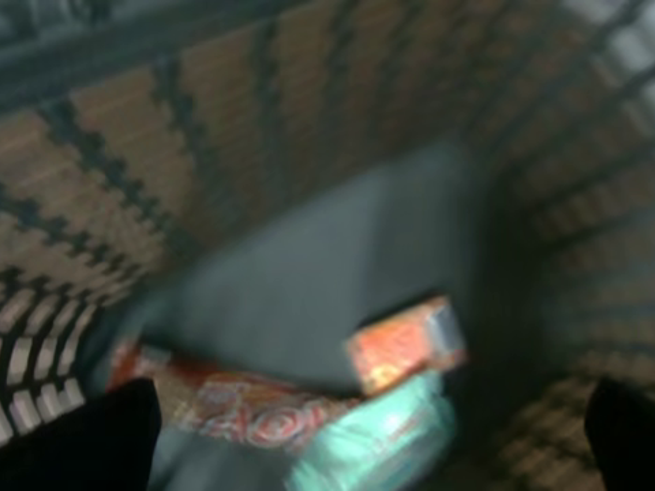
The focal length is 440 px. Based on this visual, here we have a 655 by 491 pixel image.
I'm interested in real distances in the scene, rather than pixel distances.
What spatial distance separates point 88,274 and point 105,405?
0.195 meters

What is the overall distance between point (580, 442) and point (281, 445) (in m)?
0.201

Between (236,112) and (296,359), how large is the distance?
0.204 metres

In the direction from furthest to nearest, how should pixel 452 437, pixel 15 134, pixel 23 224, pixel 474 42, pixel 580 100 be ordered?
pixel 452 437
pixel 580 100
pixel 474 42
pixel 23 224
pixel 15 134

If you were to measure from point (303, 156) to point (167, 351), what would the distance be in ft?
0.575

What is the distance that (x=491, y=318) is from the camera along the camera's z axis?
35.2cm

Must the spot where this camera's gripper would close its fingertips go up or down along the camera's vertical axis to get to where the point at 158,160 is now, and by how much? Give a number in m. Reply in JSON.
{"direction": "up", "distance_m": 0.070}

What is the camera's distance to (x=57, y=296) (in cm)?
25.7

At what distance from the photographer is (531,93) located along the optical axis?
29.6 centimetres

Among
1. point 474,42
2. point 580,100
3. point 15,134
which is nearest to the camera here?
point 15,134

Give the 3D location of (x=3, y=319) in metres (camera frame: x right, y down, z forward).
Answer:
(-0.158, 0.037, 0.232)

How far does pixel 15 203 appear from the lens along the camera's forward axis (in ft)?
0.571

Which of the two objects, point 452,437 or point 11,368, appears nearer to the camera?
point 11,368

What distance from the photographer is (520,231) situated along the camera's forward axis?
1.204ft

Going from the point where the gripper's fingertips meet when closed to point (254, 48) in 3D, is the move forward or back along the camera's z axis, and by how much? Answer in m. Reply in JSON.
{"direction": "forward", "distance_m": 0.063}

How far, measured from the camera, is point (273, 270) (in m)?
0.345

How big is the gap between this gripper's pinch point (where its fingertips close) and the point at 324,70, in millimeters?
146

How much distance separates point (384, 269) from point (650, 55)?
0.220 meters

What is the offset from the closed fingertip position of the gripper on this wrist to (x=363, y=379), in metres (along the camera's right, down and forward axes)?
(0.020, 0.068, 0.241)

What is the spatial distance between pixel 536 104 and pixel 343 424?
26.5 centimetres

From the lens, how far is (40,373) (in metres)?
0.271

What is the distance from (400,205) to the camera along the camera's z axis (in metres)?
0.361

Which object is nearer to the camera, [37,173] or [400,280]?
[37,173]

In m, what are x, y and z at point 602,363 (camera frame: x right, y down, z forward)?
(0.212, 0.091, 0.321)

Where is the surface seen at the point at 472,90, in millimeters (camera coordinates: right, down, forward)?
(104, -111, 307)

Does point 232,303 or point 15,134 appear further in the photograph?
point 232,303

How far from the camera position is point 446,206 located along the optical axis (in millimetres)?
365
